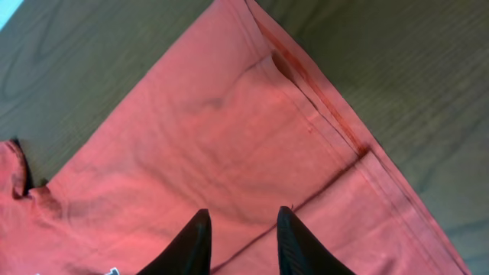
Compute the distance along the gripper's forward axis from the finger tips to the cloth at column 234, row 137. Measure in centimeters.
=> 17.0
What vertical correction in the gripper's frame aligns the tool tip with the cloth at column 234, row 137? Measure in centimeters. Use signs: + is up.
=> -4.1
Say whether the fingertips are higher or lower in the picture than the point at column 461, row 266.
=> higher
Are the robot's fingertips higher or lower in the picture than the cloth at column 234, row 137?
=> lower
